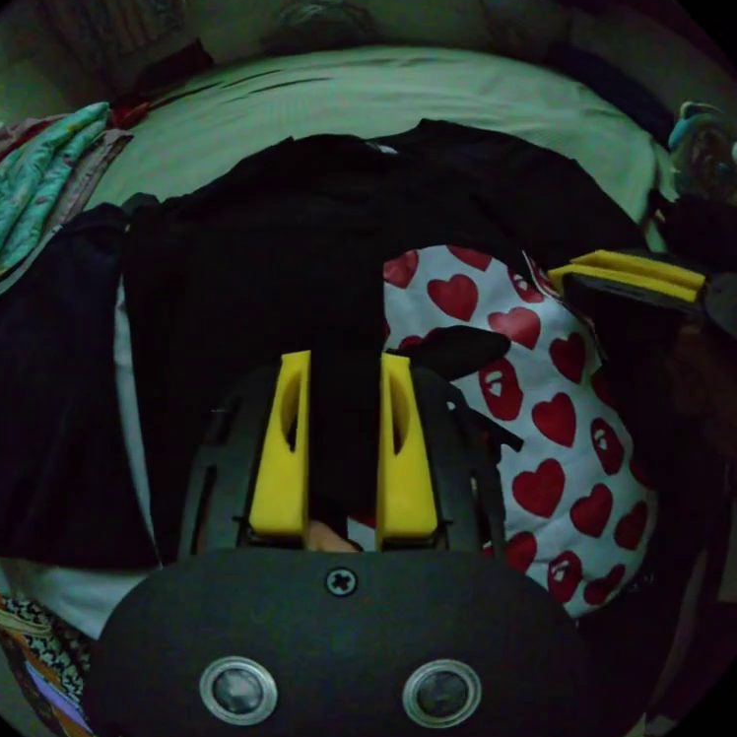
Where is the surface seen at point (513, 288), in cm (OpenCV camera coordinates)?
(10.4, -5.7, 17.9)

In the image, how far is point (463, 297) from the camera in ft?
0.584

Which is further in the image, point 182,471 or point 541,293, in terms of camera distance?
point 541,293

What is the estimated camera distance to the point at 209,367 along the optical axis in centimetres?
15.8

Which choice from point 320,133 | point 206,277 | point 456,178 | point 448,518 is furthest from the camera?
point 320,133

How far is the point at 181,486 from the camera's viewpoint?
13.7 cm

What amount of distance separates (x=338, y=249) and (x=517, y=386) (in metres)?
0.152

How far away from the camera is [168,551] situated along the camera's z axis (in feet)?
0.407

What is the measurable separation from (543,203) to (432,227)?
0.132 m

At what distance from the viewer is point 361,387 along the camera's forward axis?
6.33 inches

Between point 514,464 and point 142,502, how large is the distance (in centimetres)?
23.3

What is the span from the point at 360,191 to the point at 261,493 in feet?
0.754

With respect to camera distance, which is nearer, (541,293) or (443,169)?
(541,293)

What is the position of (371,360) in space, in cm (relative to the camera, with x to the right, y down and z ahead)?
(0.2, -0.5, 16.5)

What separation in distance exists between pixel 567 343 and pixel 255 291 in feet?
0.721

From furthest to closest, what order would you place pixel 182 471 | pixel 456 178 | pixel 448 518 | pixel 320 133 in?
1. pixel 320 133
2. pixel 456 178
3. pixel 182 471
4. pixel 448 518

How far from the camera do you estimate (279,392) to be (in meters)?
0.096

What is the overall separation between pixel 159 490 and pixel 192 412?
57 millimetres

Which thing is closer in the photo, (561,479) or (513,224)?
(561,479)

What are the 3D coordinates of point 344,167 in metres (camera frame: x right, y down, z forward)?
(-0.018, -0.177, 0.208)

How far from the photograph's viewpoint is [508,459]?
5.92 inches

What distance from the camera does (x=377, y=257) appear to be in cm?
18.6

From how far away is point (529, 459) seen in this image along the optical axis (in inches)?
5.89
